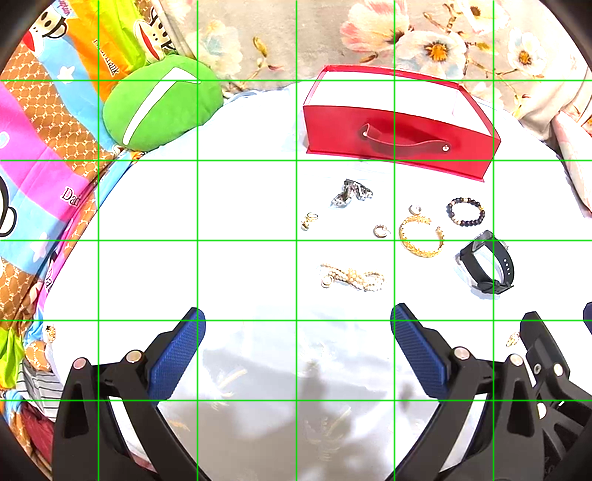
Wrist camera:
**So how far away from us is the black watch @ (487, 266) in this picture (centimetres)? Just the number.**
20.5

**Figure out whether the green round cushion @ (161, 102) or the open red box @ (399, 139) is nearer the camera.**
open red box

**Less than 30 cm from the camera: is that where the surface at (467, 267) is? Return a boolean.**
True

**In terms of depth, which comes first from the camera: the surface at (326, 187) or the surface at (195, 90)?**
surface at (326, 187)

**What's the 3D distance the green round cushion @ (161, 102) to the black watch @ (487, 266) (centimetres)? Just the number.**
76.4

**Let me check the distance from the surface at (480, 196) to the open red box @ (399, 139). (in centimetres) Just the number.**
16.3

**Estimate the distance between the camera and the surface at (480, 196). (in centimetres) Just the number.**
27.1

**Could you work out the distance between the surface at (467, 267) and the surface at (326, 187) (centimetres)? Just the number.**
21.3

